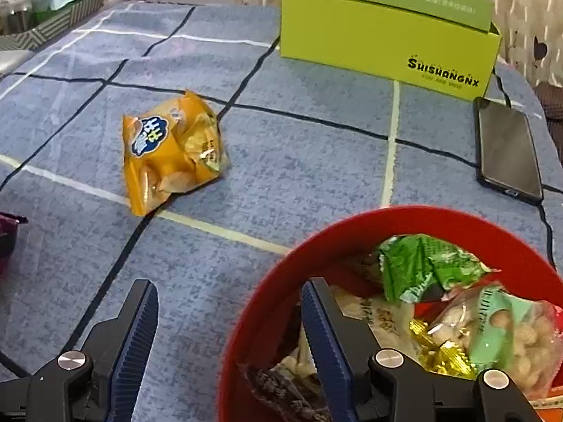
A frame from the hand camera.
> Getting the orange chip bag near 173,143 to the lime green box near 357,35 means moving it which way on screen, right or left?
right
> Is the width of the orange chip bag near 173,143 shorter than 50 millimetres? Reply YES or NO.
NO
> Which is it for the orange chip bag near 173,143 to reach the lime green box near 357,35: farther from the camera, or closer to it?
farther
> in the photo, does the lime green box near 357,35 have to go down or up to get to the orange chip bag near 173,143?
down
